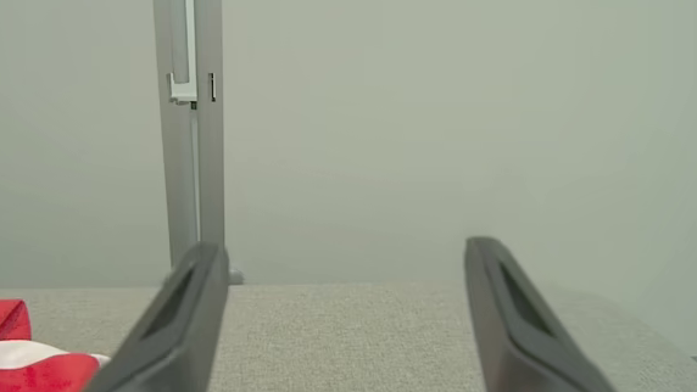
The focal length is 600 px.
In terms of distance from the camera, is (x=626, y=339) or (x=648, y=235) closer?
(x=626, y=339)

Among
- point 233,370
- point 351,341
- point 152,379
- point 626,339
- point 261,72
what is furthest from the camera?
point 261,72

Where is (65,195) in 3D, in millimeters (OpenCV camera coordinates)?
(-360, -1, 750)

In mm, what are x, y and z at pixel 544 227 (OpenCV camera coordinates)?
(280, 45, 871)

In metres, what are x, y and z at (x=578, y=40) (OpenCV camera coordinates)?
(0.296, -0.200, 0.788)

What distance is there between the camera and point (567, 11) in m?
0.774

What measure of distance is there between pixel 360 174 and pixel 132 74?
0.314m

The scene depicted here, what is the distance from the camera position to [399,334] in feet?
1.488

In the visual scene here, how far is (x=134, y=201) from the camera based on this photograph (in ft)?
2.515

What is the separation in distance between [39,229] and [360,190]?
0.422 metres

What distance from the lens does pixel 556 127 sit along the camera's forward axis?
0.823m

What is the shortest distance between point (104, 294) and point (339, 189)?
386mm

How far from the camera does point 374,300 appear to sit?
20.00 inches

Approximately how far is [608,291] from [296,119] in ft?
1.782

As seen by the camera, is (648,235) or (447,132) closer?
(447,132)

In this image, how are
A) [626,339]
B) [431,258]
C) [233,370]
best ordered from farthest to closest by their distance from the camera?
[431,258] → [626,339] → [233,370]

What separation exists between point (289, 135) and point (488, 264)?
693 mm

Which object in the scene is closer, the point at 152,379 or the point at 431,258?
the point at 152,379

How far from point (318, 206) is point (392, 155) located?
0.121m

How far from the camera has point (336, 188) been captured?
0.811 m

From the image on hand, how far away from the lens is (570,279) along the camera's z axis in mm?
906

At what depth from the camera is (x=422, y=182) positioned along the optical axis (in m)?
0.825

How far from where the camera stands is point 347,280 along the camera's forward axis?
858 millimetres
